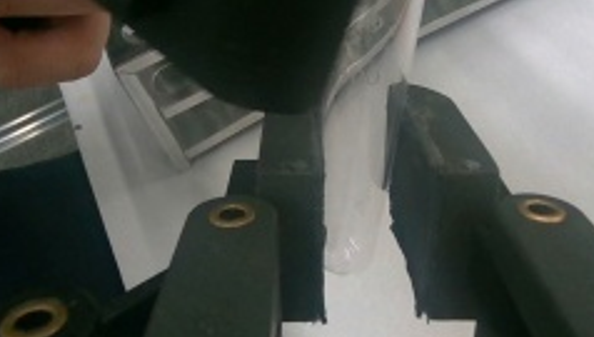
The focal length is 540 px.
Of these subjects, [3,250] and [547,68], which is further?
[3,250]

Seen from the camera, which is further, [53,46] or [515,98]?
[515,98]

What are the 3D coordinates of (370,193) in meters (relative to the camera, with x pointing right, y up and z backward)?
(0.013, -0.004, -0.098)

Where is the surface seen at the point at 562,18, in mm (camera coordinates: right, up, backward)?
(139, 78, -273)

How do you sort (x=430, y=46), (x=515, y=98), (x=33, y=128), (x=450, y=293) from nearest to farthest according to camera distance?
(x=450, y=293), (x=515, y=98), (x=430, y=46), (x=33, y=128)

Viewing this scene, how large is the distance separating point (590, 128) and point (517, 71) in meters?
0.04

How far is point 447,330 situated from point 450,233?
0.431ft

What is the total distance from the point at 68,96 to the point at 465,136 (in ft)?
0.91

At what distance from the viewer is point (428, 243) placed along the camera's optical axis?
82 mm

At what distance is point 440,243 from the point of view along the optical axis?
0.08m

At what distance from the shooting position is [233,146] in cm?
26.6

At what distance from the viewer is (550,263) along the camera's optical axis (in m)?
0.06

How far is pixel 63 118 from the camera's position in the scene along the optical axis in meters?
1.21

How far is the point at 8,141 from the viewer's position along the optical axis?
47.42 inches

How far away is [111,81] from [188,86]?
9.6 centimetres

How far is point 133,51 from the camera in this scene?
0.21m

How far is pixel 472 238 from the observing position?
0.264ft

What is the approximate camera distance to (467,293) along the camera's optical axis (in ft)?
0.28

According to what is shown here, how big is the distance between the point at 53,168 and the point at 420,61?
0.783 ft

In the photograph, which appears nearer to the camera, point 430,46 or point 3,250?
point 430,46

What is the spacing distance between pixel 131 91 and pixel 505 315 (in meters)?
0.18

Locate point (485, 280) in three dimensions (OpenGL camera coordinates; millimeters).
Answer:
(28, -16, -80)

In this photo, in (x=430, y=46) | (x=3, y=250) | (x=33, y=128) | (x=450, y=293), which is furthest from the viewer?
(x=33, y=128)
